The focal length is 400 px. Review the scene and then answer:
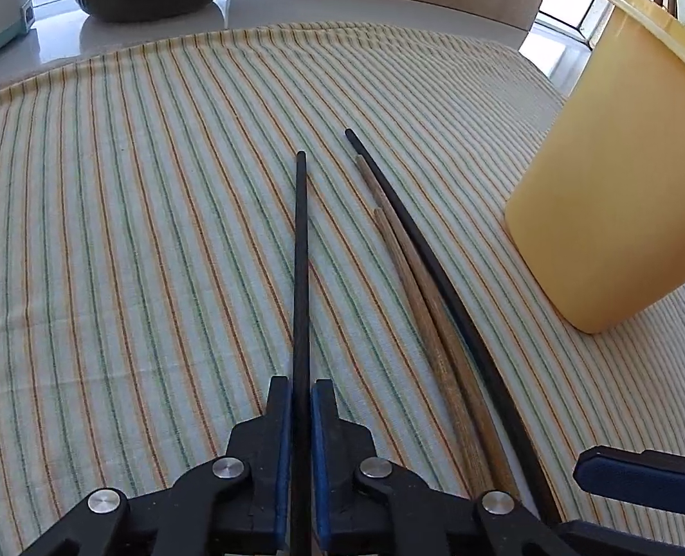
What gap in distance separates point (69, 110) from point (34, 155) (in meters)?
0.041

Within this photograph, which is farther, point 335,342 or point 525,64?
point 525,64

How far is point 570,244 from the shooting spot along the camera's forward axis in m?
0.160

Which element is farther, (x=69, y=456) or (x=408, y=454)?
(x=408, y=454)

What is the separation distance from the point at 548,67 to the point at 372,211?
488 millimetres

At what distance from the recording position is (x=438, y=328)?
152 mm

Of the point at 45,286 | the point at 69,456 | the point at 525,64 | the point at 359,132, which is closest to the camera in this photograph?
the point at 69,456

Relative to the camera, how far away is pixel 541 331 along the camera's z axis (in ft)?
0.558

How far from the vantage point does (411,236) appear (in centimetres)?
17.4

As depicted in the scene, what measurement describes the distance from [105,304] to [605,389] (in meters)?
0.227

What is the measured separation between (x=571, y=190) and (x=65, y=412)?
0.214 metres

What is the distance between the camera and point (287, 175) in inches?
7.04

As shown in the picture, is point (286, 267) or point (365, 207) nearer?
point (286, 267)

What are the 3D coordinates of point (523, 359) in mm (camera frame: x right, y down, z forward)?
(80, 35, 158)

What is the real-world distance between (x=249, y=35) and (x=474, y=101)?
0.585ft

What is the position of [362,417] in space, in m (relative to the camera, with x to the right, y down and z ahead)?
(0.007, 0.047, 0.127)

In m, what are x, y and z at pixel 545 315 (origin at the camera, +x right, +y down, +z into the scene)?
(0.100, 0.017, 0.176)

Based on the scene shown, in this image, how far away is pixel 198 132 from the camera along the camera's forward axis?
0.594ft

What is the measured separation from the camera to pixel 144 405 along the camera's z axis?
109 mm

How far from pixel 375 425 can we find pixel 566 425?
0.303ft

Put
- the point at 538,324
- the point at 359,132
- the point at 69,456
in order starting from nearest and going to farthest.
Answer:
the point at 69,456
the point at 538,324
the point at 359,132

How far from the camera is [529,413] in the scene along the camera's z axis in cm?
14.5

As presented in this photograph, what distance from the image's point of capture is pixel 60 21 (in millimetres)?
240
